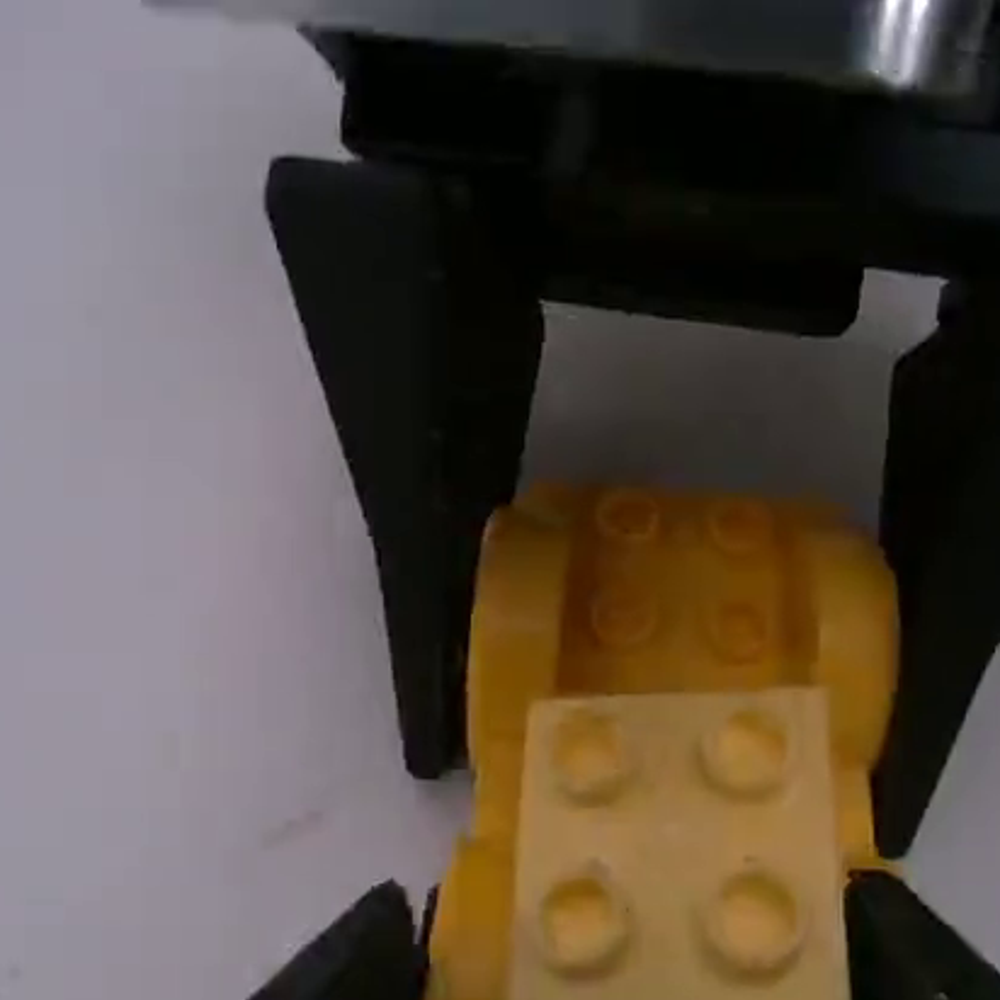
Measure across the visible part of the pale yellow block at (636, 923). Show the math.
True size ≈ 2.9 cm
Edges: (513, 923), (841, 923)
Apparent size = 841 − 513 = 328 px
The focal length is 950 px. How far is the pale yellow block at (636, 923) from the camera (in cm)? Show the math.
Distance from the camera = focal length × true size ÷ apparent size = 950 × 2.9 ÷ 328 = 8.4 cm
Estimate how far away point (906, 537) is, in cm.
12.2
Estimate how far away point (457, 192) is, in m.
0.10
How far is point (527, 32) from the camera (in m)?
0.06
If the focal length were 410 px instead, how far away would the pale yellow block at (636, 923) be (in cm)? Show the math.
Distance from the camera = focal length × true size ÷ apparent size = 410 × 2.9 ÷ 328 = 3.6 cm
